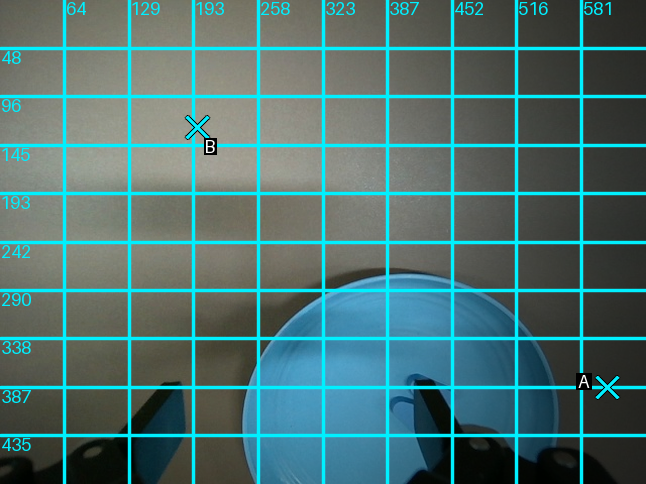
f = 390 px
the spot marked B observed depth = 24.4 centimetres
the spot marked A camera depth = 26.7 centimetres
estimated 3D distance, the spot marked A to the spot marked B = 32.5 centimetres
